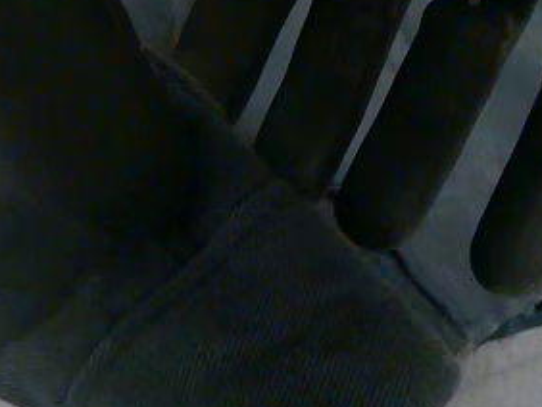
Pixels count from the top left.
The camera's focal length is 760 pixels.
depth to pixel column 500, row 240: 13.0 cm
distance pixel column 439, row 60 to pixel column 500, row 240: 3.4 cm
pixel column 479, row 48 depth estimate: 13.4 cm
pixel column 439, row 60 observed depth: 13.5 cm
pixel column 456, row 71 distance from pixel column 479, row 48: 0.6 cm
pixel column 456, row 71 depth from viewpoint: 13.5 cm
